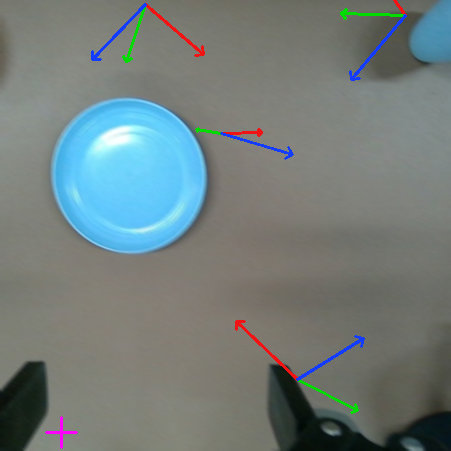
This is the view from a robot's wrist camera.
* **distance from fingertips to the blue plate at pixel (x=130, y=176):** 15 in
